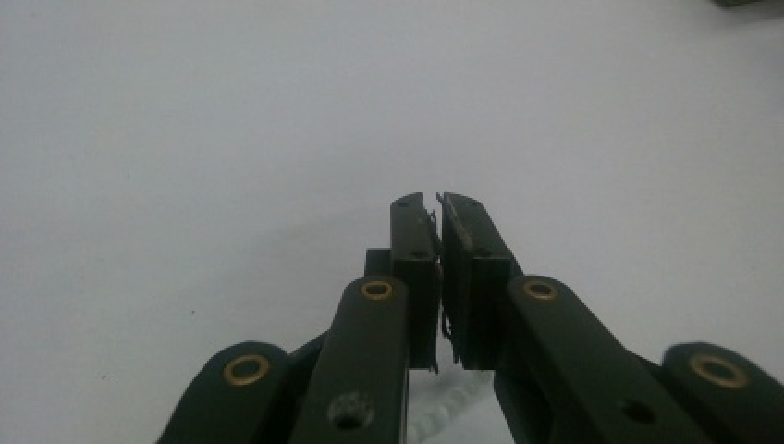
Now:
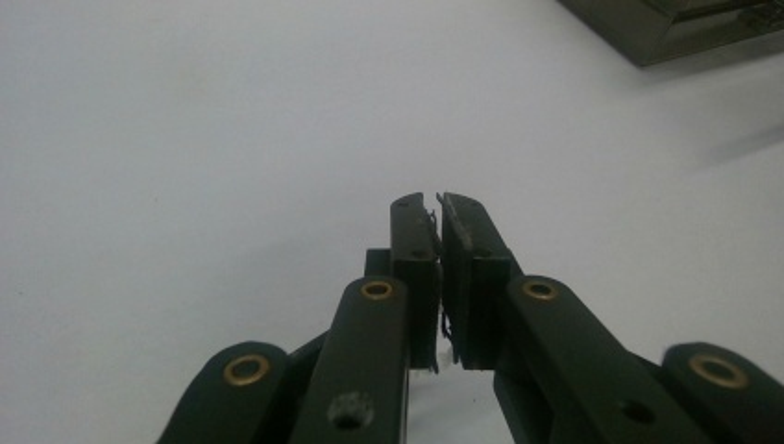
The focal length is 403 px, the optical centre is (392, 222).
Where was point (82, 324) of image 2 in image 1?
[185, 209]
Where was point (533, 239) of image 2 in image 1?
[618, 163]
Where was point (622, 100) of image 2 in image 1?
[706, 40]
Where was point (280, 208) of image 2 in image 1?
[366, 118]
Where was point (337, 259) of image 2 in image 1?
[425, 168]
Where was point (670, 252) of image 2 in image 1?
[759, 185]
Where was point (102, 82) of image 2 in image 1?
out of view
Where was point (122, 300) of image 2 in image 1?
[221, 190]
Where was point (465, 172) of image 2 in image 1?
[546, 98]
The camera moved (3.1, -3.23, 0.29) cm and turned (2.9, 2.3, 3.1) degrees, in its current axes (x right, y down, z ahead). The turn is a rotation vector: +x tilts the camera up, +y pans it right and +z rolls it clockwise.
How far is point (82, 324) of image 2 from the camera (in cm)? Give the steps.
Same point in image 1: (185, 209)
Lens distortion: small
With the camera's turn undone = (185, 209) rotated by (-2.9, -2.3, -3.1) degrees = (164, 241)
Parallax in y = 241 - 324 = -83 px
Pixels from centre = 241 - 222 = 19 px
Depth = (focal length * move down - pixels from centre * move ahead) / parallax = (403 * (-3.23) - 19 * 0.29) / (-83) = (-1301.69 - 5.51) / (-83) = -1307.2 / (-83) = 15.7 cm
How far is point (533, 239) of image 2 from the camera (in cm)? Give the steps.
Same point in image 1: (618, 163)
Lens distortion: small
With the camera's turn undone = (618, 163) rotated by (-2.9, -2.3, -3.1) degrees = (593, 173)
Parallax in y = 173 - 239 = -66 px
Pixels from centre = 173 - 222 = -49 px
Depth = (focal length * move down - pixels from centre * move ahead) / parallax = (403 * (-3.23) - (-49) * 0.29) / (-66) = (-1301.69 - (-14.21)) / (-66) = -1287.48 / (-66) = 19.5 cm
